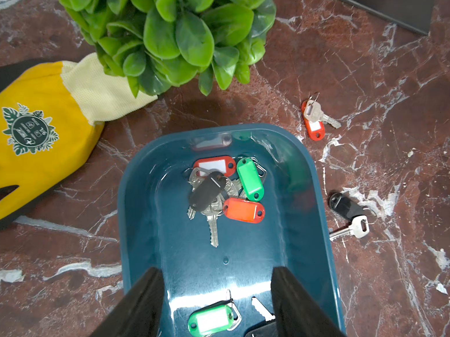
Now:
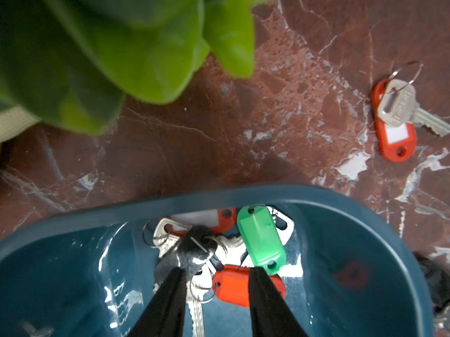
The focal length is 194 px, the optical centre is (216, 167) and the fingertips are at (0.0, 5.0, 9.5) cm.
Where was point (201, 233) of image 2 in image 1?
[217, 175]
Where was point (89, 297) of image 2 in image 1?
[150, 213]
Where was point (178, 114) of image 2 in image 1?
[203, 113]
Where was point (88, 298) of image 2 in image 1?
[150, 213]
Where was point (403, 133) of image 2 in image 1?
[318, 126]
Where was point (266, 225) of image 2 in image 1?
[253, 171]
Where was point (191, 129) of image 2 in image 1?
[210, 121]
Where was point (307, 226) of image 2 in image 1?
[274, 171]
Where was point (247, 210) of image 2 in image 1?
[242, 161]
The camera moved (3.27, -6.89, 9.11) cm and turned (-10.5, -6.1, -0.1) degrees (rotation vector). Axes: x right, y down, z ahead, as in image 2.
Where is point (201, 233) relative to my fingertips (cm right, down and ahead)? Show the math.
In image 1: (217, 175)
Lens distortion: small
Without the rotation = (217, 175) rotated by (10.5, 6.1, 0.1) degrees = (238, 139)
Disparity in y = 139 - 233 = -94 px
Pixels from centre = 139 - 167 = -28 px
Depth = (focal length * move down - pixels from centre * move ahead) / disparity = (194 * (-6.89) - (-28) * 9.11) / (-94) = (-1336.66 - (-255.08)) / (-94) = -1081.58 / (-94) = 11.5 cm
Right of the camera ≈ -0.9 cm
Down from the camera ≈ 3.7 cm
From the fingertips = (right, down, depth) - fingertips = (-0.9, 3.7, 11.5) - (0.0, 5.0, 9.5) = (-0.9, -1.3, 2.0) cm
Would the fingertips close on that exact spot? no
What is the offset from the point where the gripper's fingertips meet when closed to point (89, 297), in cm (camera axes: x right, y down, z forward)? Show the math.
In image 1: (150, 213)
Lens distortion: small
Without the rotation = (150, 213) rotated by (10.5, 6.1, 0.1) degrees = (174, 176)
Disparity in y = 176 - 297 = -121 px
Pixels from centre = 176 - 167 = 9 px
Depth = (focal length * move down - pixels from centre * move ahead) / disparity = (194 * (-6.89) - 9 * 9.11) / (-121) = (-1336.66 - 81.99) / (-121) = -1418.65 / (-121) = 11.7 cm
Right of the camera ≈ -7.7 cm
Down from the camera ≈ 7.3 cm
From the fingertips = (right, down, depth) - fingertips = (-7.7, 7.3, 11.7) - (0.0, 5.0, 9.5) = (-7.7, 2.3, 2.2) cm
Would the fingertips close on that exact spot? no
